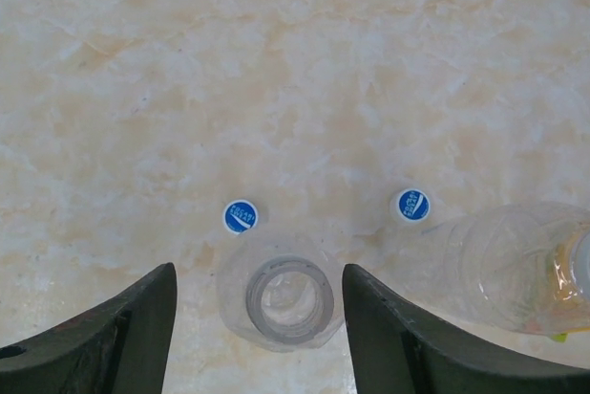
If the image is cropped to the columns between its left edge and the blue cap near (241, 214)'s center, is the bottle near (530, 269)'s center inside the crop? no
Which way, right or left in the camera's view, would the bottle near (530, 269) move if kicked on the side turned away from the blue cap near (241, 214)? left
